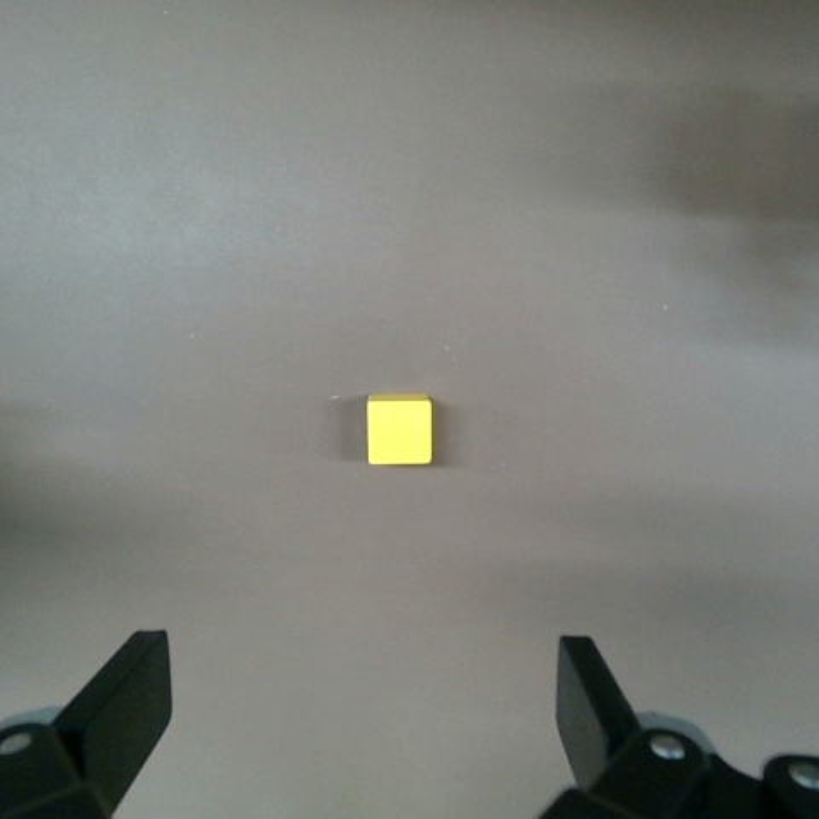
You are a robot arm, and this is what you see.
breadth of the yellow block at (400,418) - 49 mm
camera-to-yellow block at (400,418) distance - 509 mm
